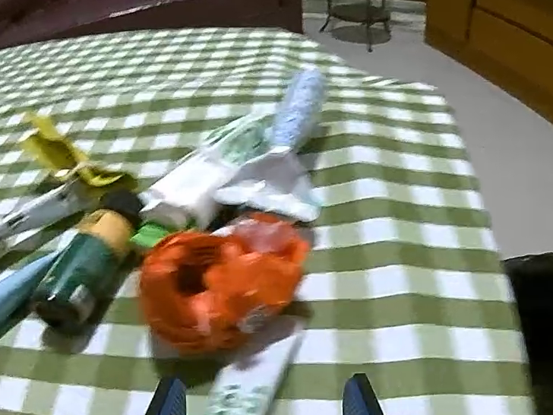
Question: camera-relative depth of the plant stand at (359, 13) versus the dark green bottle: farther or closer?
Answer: Farther

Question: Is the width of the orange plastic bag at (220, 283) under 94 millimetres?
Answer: Yes

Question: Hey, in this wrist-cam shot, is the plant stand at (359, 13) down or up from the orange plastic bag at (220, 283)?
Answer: Up

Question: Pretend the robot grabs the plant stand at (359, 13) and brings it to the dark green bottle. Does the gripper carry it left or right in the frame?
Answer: Left

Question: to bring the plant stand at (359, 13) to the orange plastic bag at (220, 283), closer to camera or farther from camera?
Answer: Closer

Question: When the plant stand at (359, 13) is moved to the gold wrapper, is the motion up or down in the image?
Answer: Down

